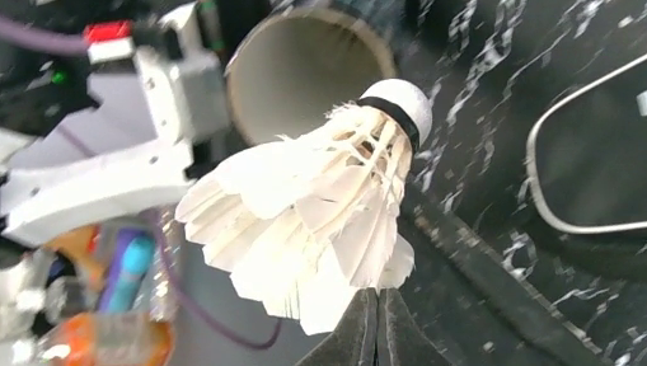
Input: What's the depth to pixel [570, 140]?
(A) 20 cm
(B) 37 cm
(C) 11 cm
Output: B
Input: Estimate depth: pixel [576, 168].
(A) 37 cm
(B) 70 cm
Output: A
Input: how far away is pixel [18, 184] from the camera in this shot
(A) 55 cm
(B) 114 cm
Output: A
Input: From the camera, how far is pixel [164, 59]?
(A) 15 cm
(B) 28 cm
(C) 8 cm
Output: B
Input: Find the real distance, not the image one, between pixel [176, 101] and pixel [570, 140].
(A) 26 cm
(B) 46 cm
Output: A
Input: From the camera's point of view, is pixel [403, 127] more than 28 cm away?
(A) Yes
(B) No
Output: B
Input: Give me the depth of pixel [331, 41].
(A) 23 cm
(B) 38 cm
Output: A
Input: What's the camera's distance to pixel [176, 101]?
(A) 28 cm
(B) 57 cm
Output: A
